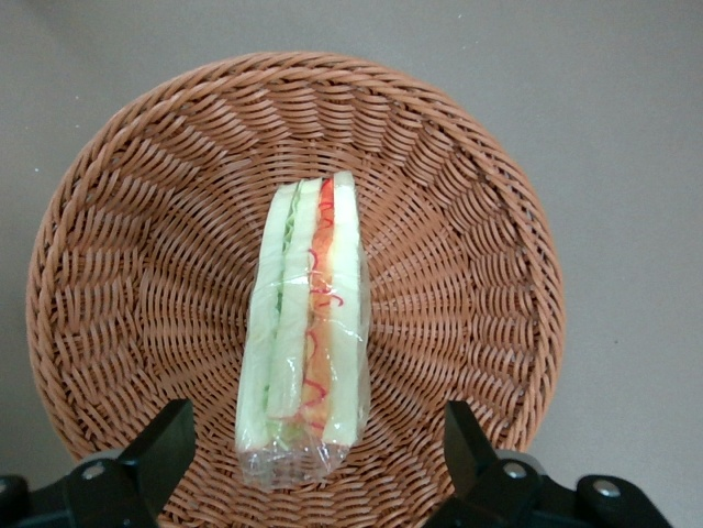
Please report the distance between the lens and the plastic-wrapped sandwich near (307, 351).
About 6.8 in.

Please report the distance between the lens and the basket near (461, 252).
About 10.7 in.

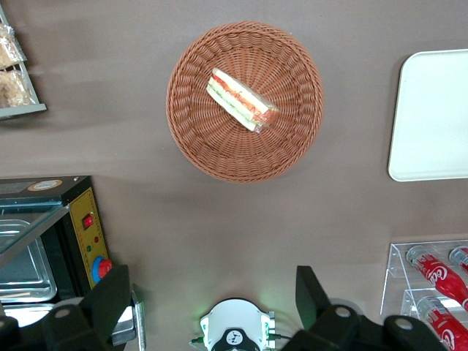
Please report the distance between the lens and the basket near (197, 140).
About 23.0 in.

Please report the distance between the lens and the sandwich.
About 18.7 in.

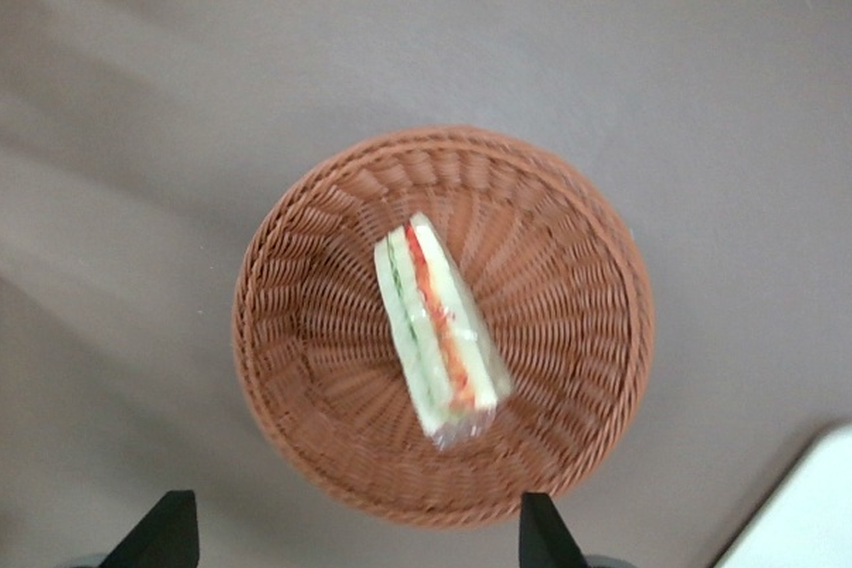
Please report the distance between the lens and the sandwich.
About 13.2 in.

Please report the distance between the lens and the basket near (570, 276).
About 15.9 in.

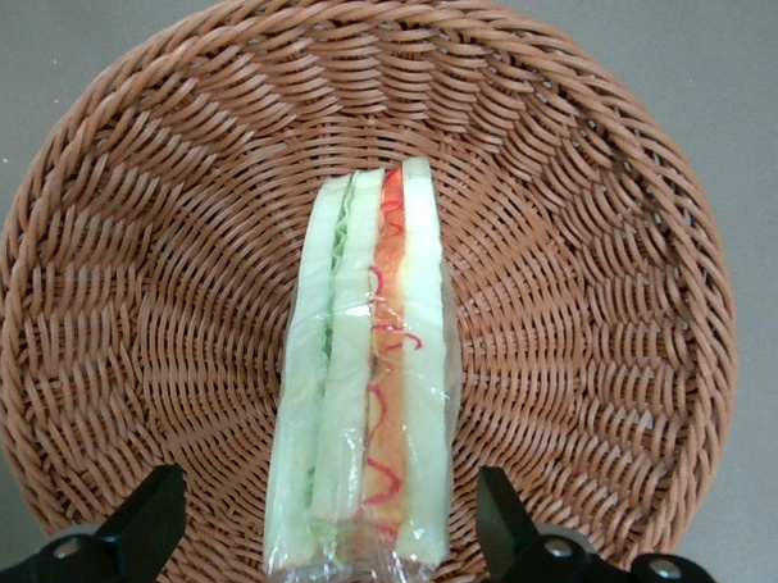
Please report the distance between the lens and the sandwich near (364, 385).
About 5.5 in.

